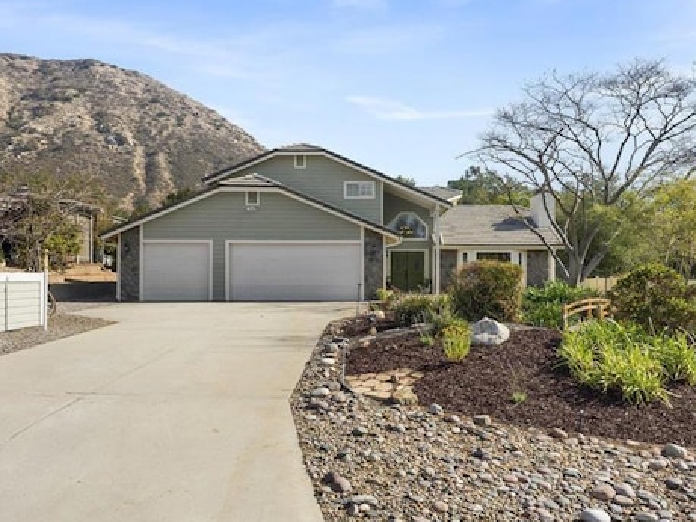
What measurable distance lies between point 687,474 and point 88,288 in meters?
23.4

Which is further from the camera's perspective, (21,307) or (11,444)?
(21,307)

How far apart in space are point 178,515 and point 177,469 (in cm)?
77

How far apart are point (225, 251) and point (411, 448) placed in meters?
17.6

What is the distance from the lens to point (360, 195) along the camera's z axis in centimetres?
2504

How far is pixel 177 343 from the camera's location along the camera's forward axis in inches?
429

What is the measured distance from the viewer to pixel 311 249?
21741mm

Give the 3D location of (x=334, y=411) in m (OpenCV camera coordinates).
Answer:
(-0.13, 1.49, 6.11)

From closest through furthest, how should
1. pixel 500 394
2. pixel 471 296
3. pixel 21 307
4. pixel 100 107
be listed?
pixel 500 394 < pixel 471 296 < pixel 21 307 < pixel 100 107

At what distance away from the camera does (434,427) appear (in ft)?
17.9

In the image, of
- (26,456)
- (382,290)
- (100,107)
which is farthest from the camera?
(100,107)

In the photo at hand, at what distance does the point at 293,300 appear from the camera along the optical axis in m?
21.5

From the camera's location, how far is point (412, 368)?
765 centimetres

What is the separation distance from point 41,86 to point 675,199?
81487 mm

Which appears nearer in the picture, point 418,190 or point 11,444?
point 11,444

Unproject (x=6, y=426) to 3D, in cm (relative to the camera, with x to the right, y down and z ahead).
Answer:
(-308, 150, 571)

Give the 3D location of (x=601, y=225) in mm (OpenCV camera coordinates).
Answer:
(10179, -1422, 24489)

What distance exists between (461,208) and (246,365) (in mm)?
23389

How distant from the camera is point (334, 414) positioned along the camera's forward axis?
6.00 metres

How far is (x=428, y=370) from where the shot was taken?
24.5ft

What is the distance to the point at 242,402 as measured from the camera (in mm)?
6595

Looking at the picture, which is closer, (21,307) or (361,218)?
(21,307)

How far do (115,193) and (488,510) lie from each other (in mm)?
55899
